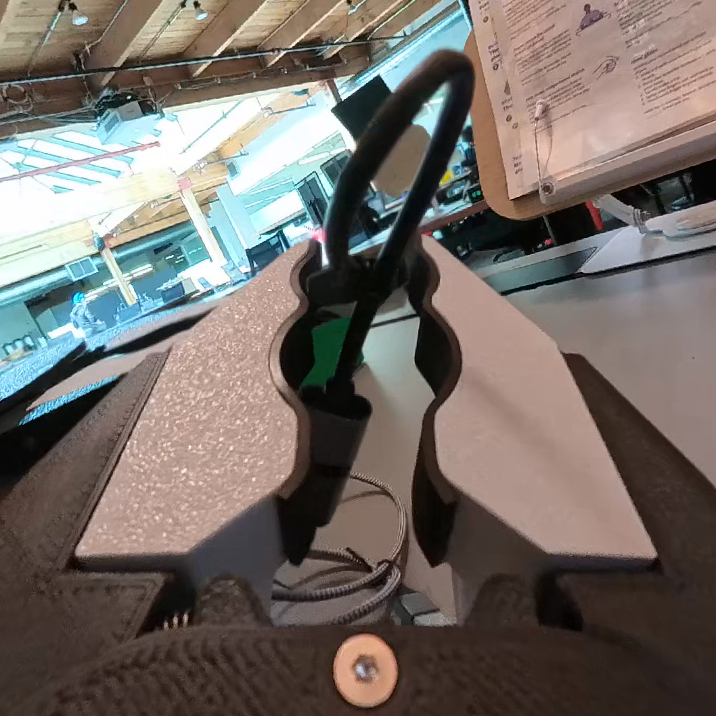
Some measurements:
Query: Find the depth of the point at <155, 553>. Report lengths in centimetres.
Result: 6.7
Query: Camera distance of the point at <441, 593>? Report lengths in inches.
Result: 9.6
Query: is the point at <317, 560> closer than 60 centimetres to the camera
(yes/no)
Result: yes
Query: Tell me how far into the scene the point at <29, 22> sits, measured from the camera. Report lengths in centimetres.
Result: 427.7
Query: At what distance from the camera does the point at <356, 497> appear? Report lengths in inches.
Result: 13.8
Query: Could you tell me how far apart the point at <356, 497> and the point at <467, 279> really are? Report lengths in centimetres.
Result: 26.1
